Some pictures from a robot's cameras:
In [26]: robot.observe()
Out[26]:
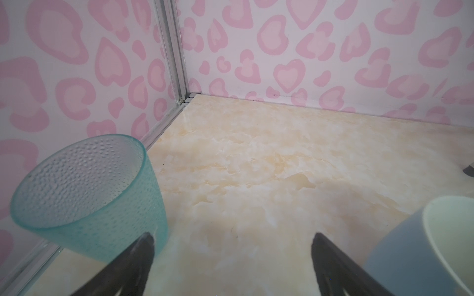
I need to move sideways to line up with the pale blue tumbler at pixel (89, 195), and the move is 13cm left.
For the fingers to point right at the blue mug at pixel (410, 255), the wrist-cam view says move down.
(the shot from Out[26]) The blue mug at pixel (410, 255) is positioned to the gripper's right.
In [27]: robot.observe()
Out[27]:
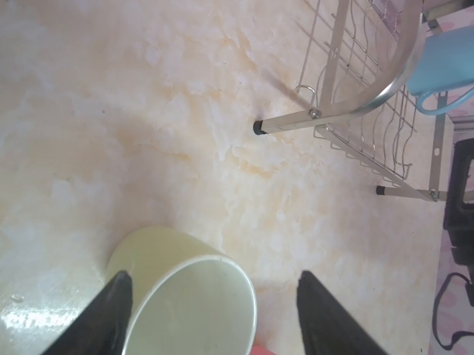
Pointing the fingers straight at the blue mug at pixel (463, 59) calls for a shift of 34cm right and 4cm up.
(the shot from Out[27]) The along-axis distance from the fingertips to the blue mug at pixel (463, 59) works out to 27cm.
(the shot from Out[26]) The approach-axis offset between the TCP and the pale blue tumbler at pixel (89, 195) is 6cm.
